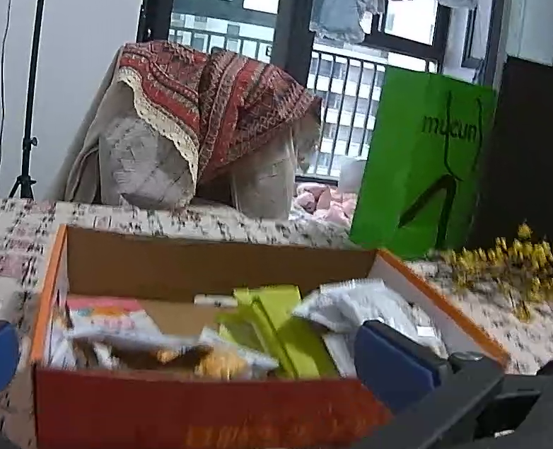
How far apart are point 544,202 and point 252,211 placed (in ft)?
2.732

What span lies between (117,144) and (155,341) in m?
0.932

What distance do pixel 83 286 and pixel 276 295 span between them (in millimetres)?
184

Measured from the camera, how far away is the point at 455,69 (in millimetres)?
3798

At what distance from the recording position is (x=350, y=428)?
329mm

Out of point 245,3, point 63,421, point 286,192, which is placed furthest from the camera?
point 245,3

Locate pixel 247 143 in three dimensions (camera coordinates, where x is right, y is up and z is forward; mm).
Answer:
(-67, 193, 1261)

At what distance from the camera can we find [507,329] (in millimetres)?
580

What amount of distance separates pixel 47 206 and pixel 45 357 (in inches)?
18.39

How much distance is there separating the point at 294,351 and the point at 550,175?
0.556 meters

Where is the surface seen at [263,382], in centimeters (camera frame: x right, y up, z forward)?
(-0.6, -8.8, 28.8)

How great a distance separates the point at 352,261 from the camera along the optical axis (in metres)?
0.549

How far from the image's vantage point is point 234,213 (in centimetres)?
134.6

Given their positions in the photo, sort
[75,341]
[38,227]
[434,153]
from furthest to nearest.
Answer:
[434,153] > [38,227] > [75,341]

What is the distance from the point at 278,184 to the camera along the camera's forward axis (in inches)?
55.24

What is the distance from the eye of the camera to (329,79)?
376.9cm

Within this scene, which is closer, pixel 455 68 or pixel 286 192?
pixel 286 192

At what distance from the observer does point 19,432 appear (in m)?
0.285

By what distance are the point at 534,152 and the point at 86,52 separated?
4.928 ft

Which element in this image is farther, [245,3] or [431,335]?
[245,3]

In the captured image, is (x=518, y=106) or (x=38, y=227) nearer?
(x=38, y=227)

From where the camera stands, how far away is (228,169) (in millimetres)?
1311

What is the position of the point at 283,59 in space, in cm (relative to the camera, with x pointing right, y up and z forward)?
(4.0, 68.1, 213.3)
